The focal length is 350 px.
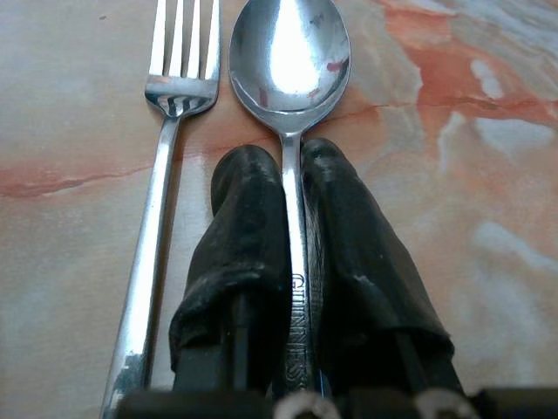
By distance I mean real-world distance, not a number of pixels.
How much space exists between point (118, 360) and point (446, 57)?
0.565 ft

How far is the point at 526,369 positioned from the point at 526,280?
0.026 m

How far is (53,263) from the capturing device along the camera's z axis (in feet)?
0.271

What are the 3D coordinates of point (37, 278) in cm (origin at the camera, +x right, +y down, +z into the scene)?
(-5.5, 1.7, 8.0)

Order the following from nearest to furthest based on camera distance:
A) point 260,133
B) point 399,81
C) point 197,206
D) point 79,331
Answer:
1. point 79,331
2. point 197,206
3. point 260,133
4. point 399,81

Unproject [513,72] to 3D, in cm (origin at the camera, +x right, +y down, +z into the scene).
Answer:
(10.9, -6.1, 16.3)

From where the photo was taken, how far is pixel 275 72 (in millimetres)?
124

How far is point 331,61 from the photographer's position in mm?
128

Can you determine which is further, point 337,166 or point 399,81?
point 399,81

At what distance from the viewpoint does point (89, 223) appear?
89mm

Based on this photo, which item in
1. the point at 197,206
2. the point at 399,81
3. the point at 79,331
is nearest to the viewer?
the point at 79,331

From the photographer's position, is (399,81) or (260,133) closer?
(260,133)

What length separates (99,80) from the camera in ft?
0.375

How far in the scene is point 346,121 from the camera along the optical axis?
0.405ft

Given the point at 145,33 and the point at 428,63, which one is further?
the point at 428,63

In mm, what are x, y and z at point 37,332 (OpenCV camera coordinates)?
(-51, 27, 74)

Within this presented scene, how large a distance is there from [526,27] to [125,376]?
0.801ft

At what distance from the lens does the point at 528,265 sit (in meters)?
0.106

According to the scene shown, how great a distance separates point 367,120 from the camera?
12.6 centimetres

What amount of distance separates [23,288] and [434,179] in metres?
0.120

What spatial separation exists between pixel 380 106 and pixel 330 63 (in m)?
0.025

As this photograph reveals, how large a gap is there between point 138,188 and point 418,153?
0.304 ft

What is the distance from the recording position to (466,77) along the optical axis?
6.06 inches
